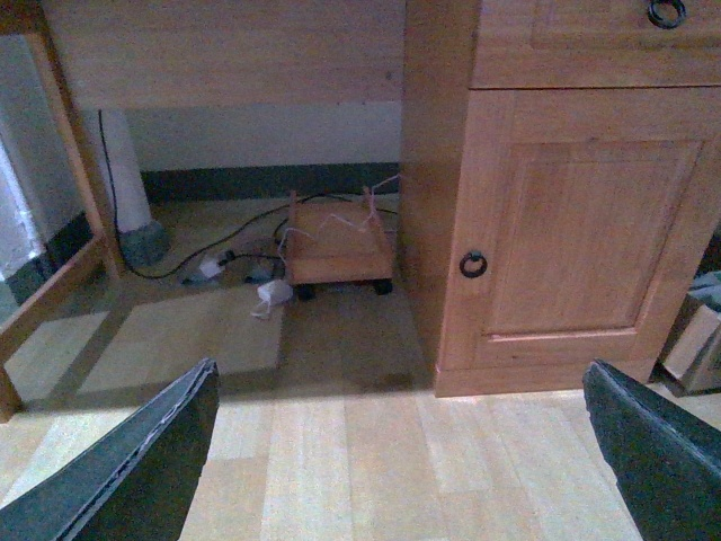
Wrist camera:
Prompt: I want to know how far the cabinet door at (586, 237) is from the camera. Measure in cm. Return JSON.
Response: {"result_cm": 69.1}

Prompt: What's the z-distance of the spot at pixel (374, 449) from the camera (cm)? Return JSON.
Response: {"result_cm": 73.1}

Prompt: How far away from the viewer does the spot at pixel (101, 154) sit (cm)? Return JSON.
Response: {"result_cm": 109.3}

